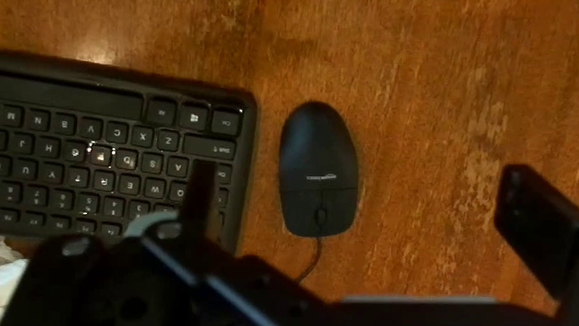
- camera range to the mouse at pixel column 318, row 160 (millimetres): 391
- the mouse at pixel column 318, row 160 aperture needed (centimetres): 6.1
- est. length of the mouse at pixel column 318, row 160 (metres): 0.109
